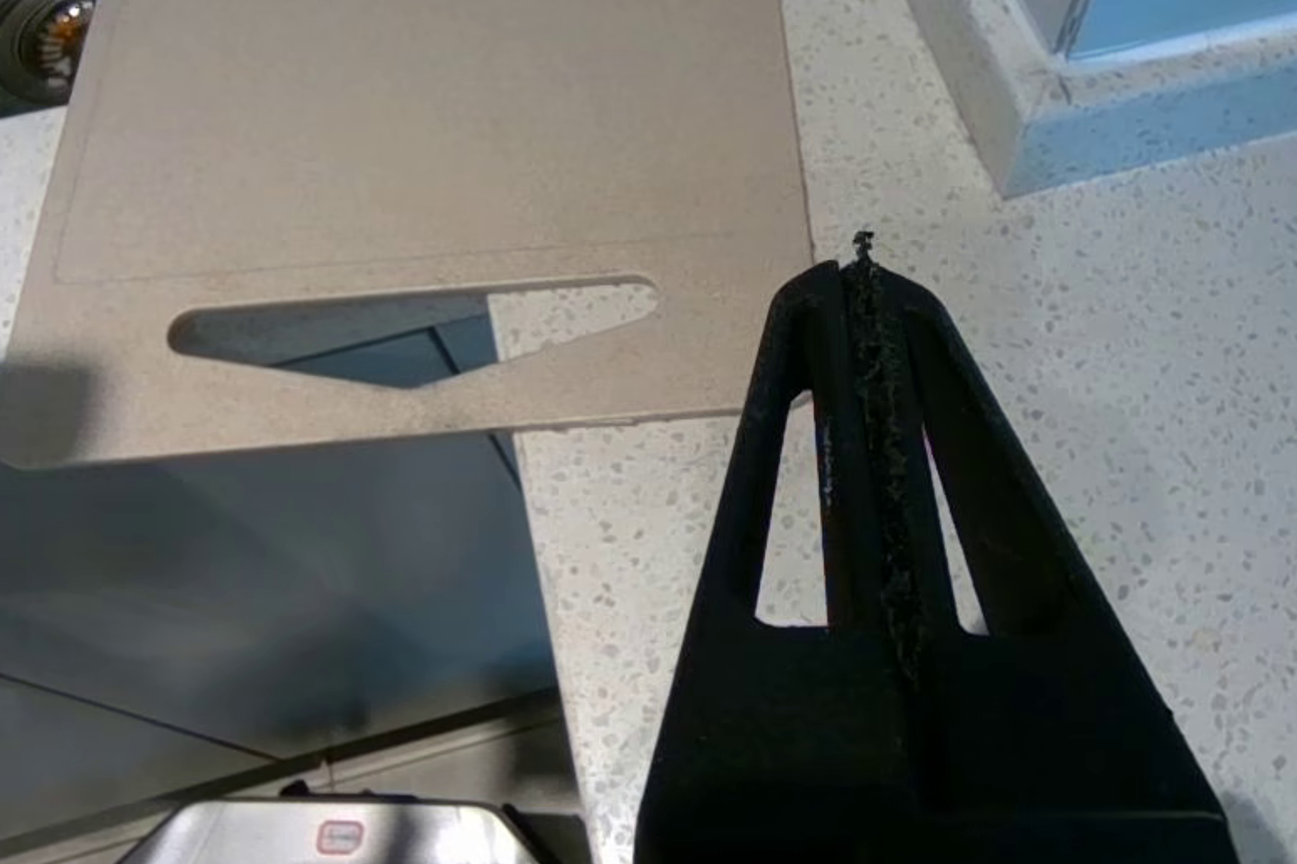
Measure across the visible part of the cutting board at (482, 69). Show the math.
Actual span ≈ 24.5 cm
Edges: (72, 101), (783, 46)
Apparent span = sqrt((783 - 72)^2 + (101 - 46)^2) = 713 px
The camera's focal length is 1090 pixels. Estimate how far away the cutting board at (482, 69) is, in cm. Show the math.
Depth = focal length * actual span / apparent span = 1090 * 24.5 / 713 = 37.5 cm
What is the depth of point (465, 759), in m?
1.03
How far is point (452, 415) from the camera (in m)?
0.32
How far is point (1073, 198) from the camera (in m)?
0.35
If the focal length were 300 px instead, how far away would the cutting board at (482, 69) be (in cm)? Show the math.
Depth = focal length * actual span / apparent span = 300 * 24.5 / 713 = 10.3 cm
